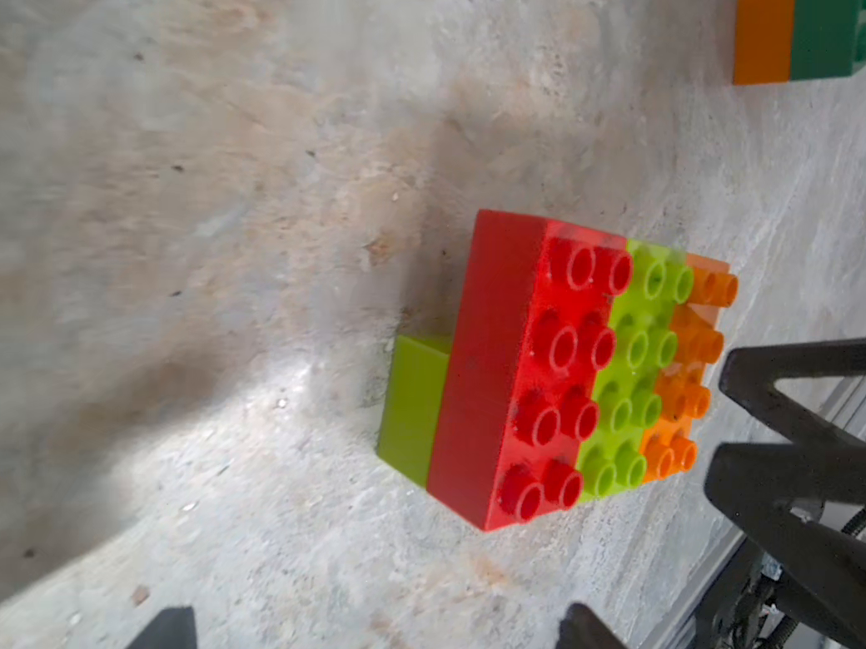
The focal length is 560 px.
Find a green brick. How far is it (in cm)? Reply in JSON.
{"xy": [418, 374], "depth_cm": 13.1}
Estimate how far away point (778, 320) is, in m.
0.306
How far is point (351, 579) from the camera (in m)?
0.144
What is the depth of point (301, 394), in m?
0.122
